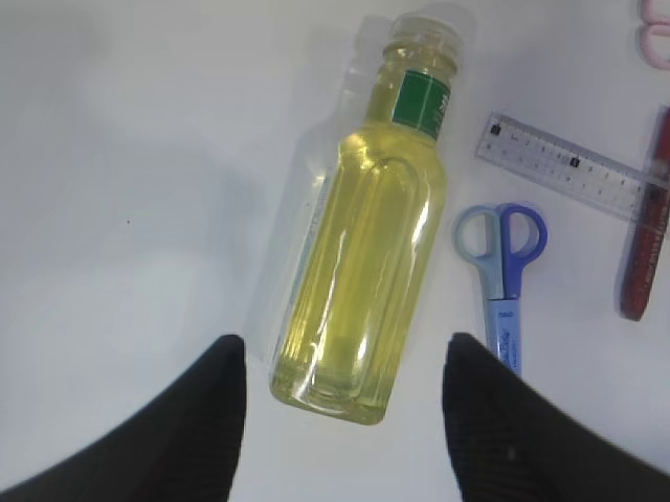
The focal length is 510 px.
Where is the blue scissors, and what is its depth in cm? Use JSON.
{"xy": [500, 267], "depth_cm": 30.3}
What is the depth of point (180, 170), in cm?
29.6
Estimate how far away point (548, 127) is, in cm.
31.2
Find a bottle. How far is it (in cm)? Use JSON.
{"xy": [357, 287], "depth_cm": 24.5}
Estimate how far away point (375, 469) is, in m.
0.302
